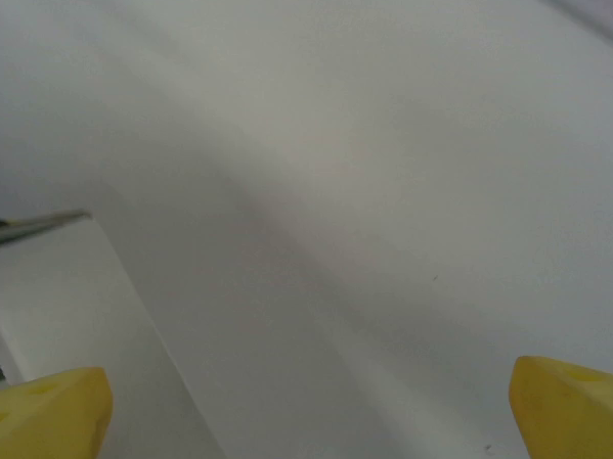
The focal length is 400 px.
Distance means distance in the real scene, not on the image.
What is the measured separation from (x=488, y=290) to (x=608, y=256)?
0.299 ft

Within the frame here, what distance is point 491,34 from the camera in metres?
0.309

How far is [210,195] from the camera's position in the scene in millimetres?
238

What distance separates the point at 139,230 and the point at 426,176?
18.0 cm

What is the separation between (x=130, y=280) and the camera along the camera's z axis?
217 mm

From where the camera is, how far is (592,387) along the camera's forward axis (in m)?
0.075

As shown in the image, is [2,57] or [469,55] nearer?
[2,57]

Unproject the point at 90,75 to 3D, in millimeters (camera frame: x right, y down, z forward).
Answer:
(-139, -100, 252)

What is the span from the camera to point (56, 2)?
266mm

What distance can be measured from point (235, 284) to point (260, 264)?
0.059 ft

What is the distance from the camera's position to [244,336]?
216 mm

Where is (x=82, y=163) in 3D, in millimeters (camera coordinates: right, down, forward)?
(-133, -39, 233)

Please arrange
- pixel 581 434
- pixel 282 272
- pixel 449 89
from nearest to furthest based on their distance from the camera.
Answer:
pixel 581 434 < pixel 282 272 < pixel 449 89

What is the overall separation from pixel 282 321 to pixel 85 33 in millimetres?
230

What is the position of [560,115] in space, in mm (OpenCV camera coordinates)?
(186, -84, 293)

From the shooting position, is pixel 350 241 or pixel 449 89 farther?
pixel 449 89

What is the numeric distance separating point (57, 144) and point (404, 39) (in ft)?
0.812

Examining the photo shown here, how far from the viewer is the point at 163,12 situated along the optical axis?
0.275 metres

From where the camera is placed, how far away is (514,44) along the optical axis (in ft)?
1.014

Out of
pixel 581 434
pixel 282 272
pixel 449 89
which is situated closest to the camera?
pixel 581 434

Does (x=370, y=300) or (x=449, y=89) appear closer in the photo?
(x=370, y=300)

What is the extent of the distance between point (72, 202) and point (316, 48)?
0.190 meters

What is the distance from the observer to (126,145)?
0.788 ft
